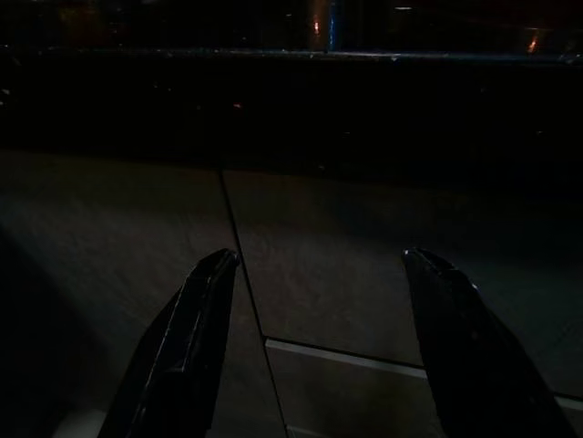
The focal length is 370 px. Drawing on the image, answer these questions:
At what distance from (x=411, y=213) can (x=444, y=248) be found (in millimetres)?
29

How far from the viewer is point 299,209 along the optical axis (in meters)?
0.200

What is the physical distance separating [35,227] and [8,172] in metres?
0.057

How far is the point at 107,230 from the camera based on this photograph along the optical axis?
260 mm

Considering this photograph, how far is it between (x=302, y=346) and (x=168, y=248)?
14.1 cm

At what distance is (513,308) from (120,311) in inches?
12.68

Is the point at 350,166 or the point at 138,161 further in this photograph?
the point at 138,161

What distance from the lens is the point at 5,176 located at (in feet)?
0.799

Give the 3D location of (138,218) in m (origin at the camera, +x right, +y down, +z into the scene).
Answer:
(-0.103, 0.000, 0.242)

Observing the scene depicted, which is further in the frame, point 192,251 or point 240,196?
point 192,251

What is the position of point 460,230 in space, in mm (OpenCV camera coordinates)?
(81, 6, 181)

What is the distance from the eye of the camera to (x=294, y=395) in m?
0.387

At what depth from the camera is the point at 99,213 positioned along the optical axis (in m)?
0.249

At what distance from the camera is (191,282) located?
8.7 cm

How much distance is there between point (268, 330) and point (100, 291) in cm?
15.6

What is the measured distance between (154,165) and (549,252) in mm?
206

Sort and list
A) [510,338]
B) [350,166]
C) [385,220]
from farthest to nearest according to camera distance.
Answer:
[385,220] > [350,166] > [510,338]

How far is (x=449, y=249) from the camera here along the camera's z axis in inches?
7.55

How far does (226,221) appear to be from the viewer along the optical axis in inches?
8.73

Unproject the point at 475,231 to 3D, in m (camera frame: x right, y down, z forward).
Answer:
(0.087, 0.006, 0.179)

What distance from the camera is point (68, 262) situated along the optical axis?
0.306m

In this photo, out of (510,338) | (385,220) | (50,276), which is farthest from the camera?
(50,276)

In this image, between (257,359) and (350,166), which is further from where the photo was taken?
(257,359)
